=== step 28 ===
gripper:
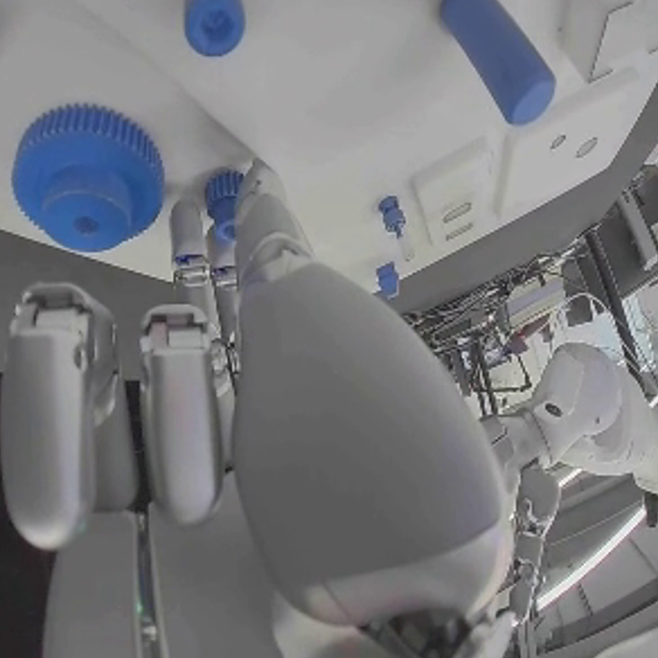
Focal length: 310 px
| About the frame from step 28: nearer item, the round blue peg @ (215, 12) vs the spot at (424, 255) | the round blue peg @ (215, 12) |
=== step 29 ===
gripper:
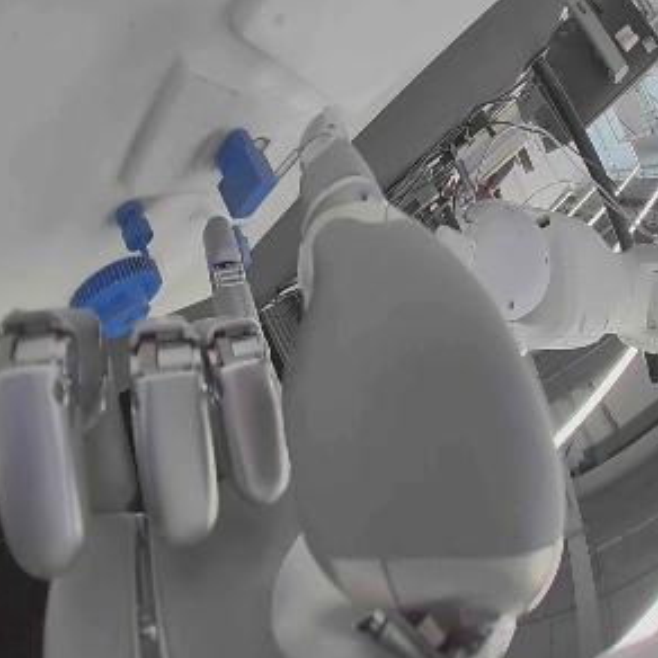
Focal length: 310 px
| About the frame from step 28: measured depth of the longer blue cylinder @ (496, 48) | 5.7 cm |
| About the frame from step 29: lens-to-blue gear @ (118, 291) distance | 14.6 cm |
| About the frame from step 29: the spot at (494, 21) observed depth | 18.1 cm |
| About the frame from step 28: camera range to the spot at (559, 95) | 12.6 cm |
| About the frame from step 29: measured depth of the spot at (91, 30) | 4.5 cm |
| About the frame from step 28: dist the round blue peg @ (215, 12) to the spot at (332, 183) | 11.2 cm |
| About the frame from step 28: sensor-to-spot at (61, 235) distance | 8.7 cm |
